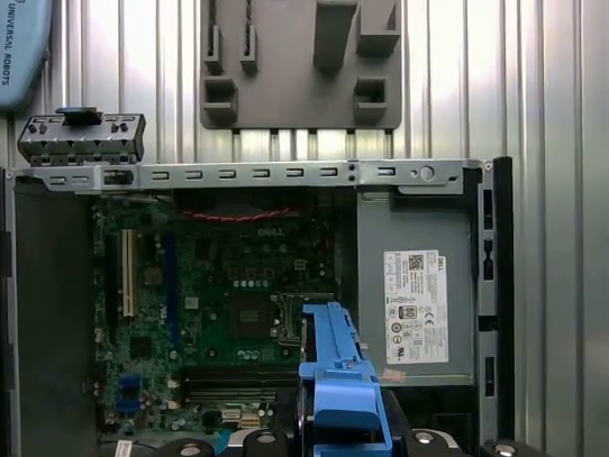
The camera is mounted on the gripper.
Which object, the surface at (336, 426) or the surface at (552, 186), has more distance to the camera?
It would be the surface at (552, 186).
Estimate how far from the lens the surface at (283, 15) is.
The surface at (283, 15) sits about 0.458 m away.
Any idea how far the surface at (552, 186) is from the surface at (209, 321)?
Somewhere around 0.383 m.
